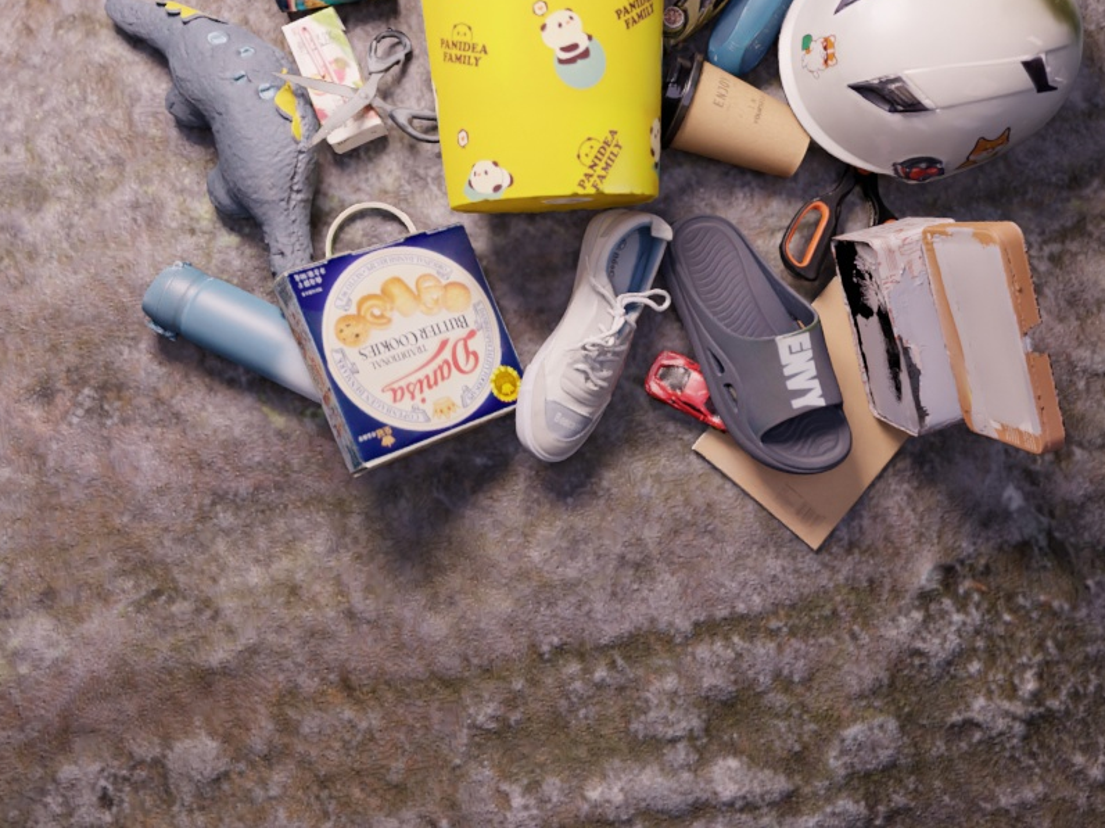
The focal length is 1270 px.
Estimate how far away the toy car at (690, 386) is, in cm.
116.6
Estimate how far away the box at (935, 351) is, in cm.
104.7
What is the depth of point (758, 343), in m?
1.089
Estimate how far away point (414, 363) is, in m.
1.095
